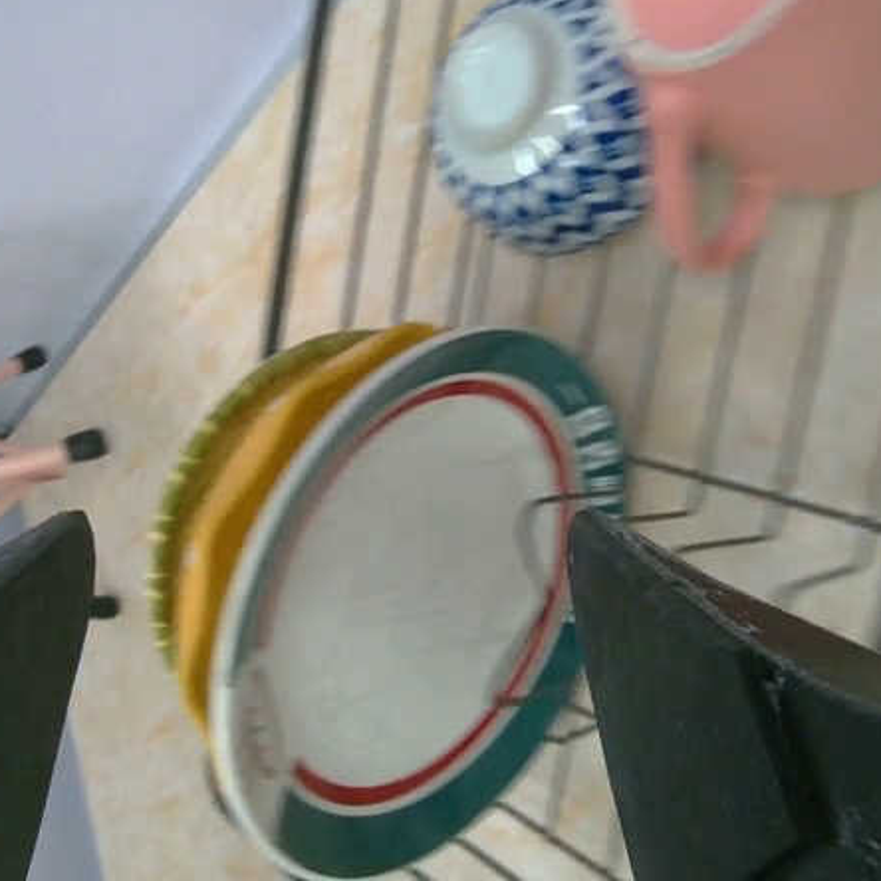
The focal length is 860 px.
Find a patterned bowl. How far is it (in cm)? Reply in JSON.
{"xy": [536, 122], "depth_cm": 32.0}
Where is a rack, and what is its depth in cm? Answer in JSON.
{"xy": [776, 366], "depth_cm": 32.8}
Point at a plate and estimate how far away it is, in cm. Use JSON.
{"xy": [397, 657], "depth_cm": 30.1}
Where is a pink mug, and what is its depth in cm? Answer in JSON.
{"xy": [806, 32], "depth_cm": 21.1}
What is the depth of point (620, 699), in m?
0.121
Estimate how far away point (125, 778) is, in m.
0.673
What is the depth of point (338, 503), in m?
0.268
